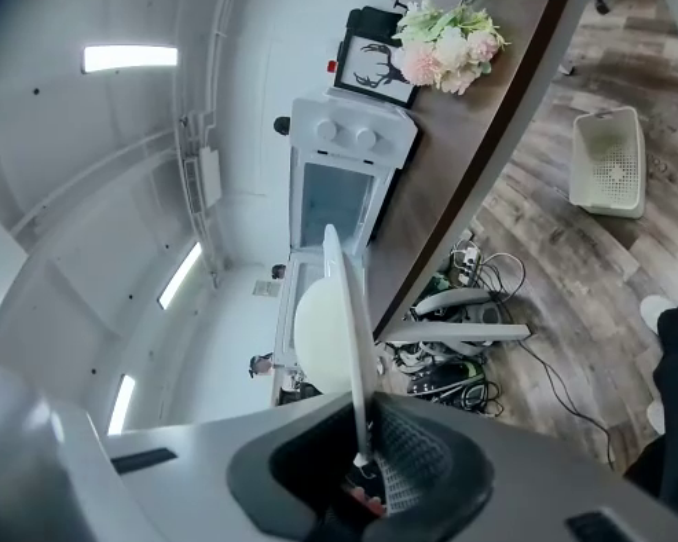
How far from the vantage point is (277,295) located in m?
4.349

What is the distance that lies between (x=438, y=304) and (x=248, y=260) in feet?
16.108

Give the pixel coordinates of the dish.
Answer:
[347, 340]

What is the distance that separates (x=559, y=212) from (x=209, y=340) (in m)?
4.681

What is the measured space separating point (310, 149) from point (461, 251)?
1171 mm

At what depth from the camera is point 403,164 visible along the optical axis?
416 mm

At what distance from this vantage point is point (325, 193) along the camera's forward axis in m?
0.570

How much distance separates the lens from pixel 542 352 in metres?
0.582

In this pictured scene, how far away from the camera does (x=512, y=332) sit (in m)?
0.669

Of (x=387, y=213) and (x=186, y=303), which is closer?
(x=387, y=213)

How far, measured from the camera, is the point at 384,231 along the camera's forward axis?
1.815ft

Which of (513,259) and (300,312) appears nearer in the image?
(300,312)

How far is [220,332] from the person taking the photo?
3.618 meters

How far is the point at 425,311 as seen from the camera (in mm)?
983

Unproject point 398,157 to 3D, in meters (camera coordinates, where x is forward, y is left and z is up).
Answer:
(0.404, -0.117, 0.242)

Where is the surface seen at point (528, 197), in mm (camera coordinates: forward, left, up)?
(786, -948, 413)

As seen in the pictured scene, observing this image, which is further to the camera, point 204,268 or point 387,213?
point 204,268

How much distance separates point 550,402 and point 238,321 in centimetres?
436.4
